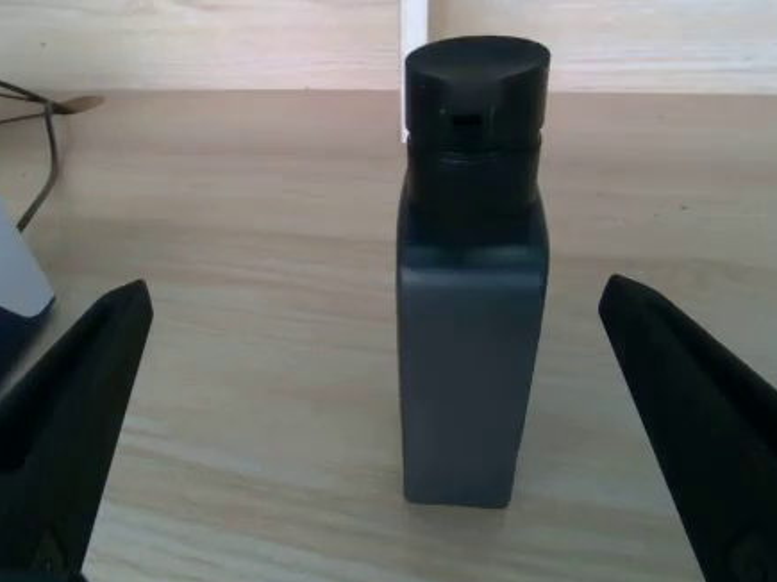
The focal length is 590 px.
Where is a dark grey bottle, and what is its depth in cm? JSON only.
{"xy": [472, 322], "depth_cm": 13.6}
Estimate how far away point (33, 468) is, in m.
0.077
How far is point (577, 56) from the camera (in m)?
0.436
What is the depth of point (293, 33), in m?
0.471
